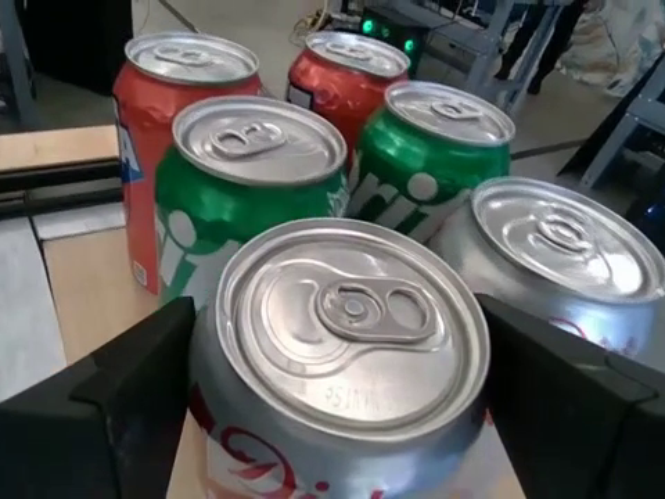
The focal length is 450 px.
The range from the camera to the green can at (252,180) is 0.119 m.
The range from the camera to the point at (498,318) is 0.096 m.
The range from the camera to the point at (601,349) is 0.081 m.
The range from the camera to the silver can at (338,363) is 0.081 m.
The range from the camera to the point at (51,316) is 0.373 m.
